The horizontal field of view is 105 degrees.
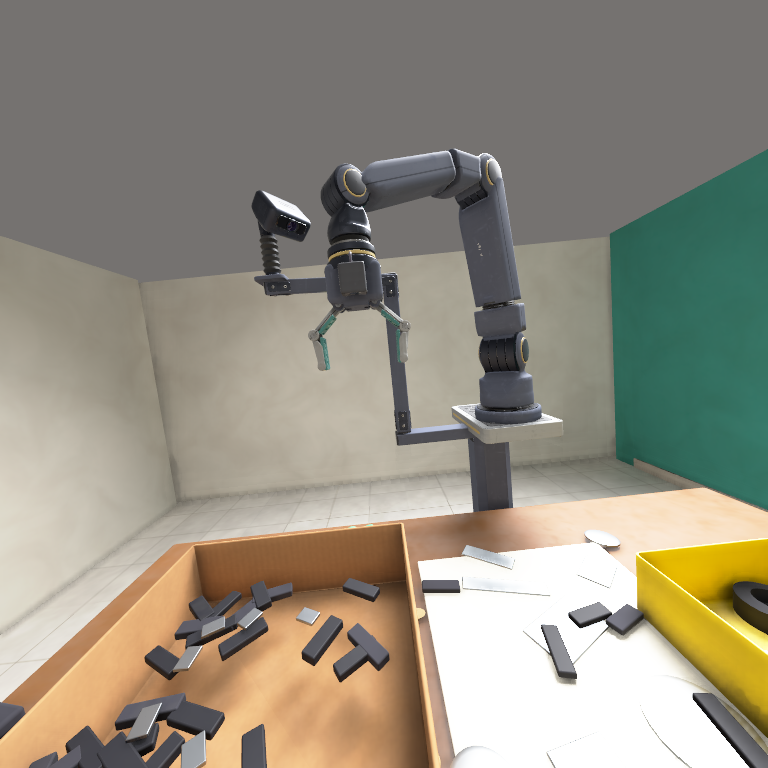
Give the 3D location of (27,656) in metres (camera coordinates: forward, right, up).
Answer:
(1.281, -1.565, -1.197)

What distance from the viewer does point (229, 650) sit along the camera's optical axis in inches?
13.55

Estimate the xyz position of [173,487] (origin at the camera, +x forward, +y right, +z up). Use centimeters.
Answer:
(262.9, -189.7, -93.3)

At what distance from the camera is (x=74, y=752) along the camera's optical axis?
10.28 inches

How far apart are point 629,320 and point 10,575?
4.276 metres

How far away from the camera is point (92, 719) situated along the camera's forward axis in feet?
1.017

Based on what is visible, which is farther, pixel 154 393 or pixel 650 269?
pixel 154 393

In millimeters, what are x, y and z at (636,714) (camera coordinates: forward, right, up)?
(297, 257, -337)

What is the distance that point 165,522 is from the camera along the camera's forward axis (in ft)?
7.728

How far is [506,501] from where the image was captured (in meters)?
0.737

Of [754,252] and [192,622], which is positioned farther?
[754,252]

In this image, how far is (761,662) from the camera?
27.0 centimetres

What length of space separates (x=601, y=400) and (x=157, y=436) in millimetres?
3980

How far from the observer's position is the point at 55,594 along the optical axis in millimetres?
1653

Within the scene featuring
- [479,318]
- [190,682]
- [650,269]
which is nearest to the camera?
[190,682]

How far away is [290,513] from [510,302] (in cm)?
230.9

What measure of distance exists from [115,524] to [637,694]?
9.334 ft

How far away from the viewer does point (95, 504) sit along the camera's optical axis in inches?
75.82

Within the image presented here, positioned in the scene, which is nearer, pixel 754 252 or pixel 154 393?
pixel 754 252

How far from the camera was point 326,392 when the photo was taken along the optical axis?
2654mm

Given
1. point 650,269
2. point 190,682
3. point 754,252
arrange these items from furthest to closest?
point 650,269
point 754,252
point 190,682

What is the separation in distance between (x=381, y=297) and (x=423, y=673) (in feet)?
1.280

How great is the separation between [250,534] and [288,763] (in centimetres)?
208.1
